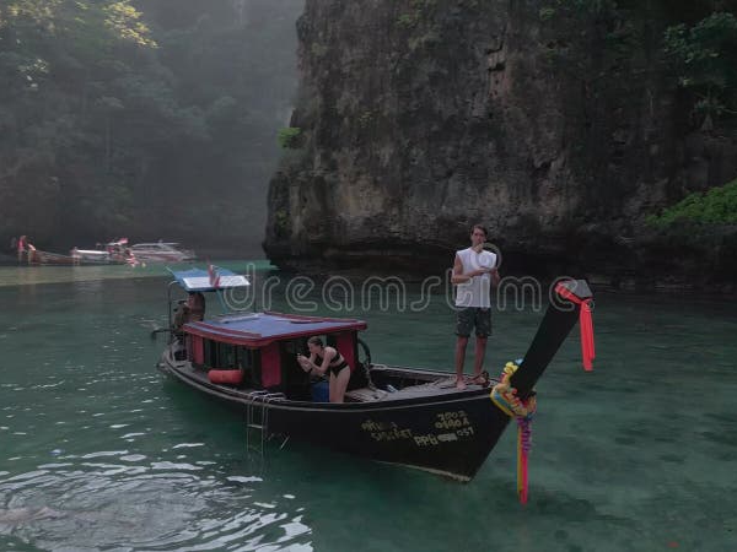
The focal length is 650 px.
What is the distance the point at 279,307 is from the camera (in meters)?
21.7

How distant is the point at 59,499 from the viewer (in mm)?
6781

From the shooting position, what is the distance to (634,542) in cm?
549

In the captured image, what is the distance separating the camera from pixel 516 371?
6019 mm

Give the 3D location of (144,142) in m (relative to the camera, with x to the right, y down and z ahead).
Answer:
(-18.48, -11.03, 55.39)

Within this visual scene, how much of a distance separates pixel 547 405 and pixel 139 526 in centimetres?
602

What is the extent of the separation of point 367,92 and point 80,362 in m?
18.0

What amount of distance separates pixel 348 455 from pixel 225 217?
54635mm

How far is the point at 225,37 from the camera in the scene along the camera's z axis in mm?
60806

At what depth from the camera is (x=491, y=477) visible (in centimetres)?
704

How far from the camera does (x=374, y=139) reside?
27.3 m

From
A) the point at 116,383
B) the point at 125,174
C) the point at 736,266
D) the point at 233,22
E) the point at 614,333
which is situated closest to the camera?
the point at 116,383

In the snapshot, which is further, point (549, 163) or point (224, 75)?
point (224, 75)

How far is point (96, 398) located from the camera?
35.4 feet

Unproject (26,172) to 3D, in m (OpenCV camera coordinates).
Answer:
(-23.96, -7.30, 47.56)

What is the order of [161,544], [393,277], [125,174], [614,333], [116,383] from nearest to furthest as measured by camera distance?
[161,544]
[116,383]
[614,333]
[393,277]
[125,174]

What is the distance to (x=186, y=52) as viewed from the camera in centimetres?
5969

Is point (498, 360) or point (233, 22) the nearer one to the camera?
point (498, 360)

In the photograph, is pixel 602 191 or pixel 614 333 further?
pixel 602 191

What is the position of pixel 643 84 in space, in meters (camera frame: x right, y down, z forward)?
(9.25, -6.48, 21.51)

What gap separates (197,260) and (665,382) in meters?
42.5

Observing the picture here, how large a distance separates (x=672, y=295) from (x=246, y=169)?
46.5 meters

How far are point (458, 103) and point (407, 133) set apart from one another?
8.22 feet
